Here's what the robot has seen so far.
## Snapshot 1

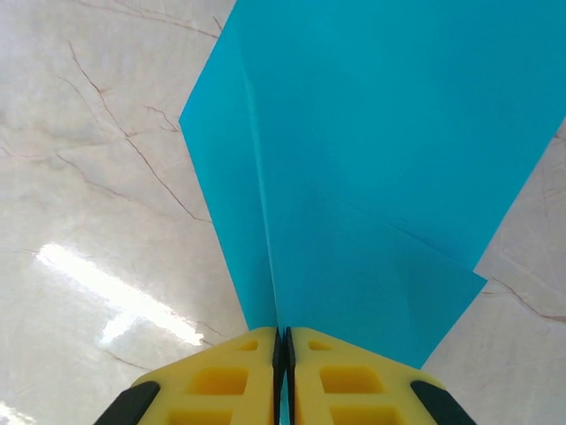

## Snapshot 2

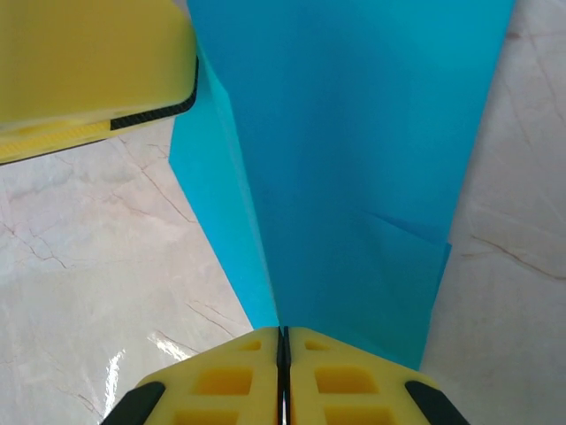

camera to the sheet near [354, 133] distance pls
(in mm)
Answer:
90 millimeters.
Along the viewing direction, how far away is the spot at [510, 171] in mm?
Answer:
76 millimeters.
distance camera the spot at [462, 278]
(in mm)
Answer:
83 millimeters.
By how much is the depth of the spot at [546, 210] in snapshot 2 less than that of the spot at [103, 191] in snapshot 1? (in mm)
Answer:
28 millimeters.
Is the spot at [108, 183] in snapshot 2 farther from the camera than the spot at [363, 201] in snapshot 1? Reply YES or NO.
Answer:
YES.
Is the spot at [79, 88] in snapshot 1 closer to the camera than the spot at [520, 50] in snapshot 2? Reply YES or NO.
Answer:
NO.
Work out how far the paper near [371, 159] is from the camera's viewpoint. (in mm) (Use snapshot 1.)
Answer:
97 millimeters.
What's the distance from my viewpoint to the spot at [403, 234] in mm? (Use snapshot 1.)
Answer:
97 millimeters.
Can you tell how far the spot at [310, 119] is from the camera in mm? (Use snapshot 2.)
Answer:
94 millimeters.
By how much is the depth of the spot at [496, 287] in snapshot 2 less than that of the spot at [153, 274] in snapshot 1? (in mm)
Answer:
23 millimeters.
